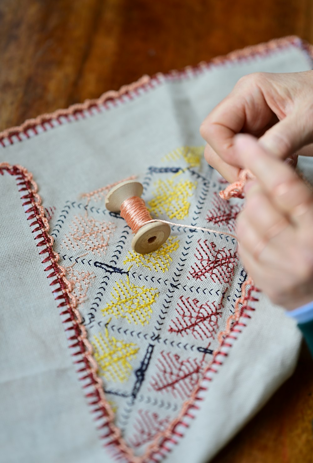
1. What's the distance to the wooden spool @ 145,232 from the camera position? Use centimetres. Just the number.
34.2
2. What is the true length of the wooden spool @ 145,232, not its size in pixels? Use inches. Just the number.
1.8
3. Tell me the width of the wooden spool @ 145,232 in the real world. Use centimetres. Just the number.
2.0
